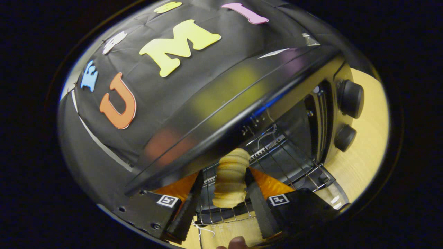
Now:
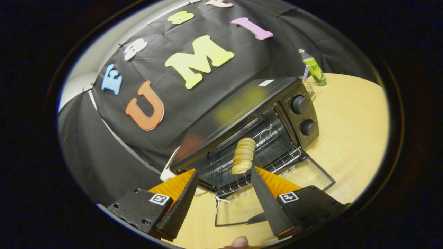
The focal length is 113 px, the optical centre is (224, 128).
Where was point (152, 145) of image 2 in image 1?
[128, 145]
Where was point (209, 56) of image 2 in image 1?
[190, 39]
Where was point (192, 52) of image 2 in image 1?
[171, 37]
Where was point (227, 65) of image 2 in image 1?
[212, 49]
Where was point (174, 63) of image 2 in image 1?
[150, 49]
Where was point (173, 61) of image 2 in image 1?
[148, 48]
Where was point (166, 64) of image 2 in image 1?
[141, 52]
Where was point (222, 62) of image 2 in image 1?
[206, 45]
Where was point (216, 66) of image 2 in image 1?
[198, 49]
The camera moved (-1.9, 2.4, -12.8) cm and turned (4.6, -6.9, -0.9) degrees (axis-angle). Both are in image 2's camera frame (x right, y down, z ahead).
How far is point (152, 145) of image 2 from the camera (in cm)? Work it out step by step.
Match in image 1: (128, 145)
Lens distortion: too large to triangulate
Depth by eye ≈ 70.6 cm
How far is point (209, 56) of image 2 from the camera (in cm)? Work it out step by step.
Match in image 1: (190, 39)
Lens distortion: too large to triangulate
Depth by eye ≈ 53.5 cm
